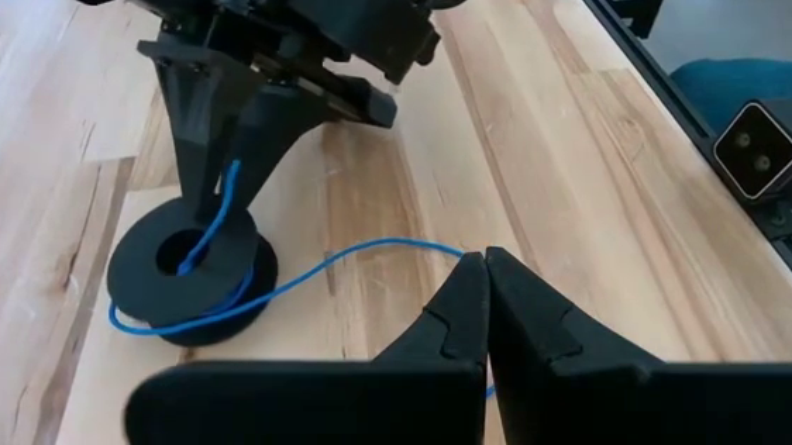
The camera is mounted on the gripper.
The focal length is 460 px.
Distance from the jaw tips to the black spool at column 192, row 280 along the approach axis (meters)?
around 0.089 meters
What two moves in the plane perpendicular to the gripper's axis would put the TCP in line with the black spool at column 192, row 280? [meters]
0.126 meters left, then 0.054 meters down
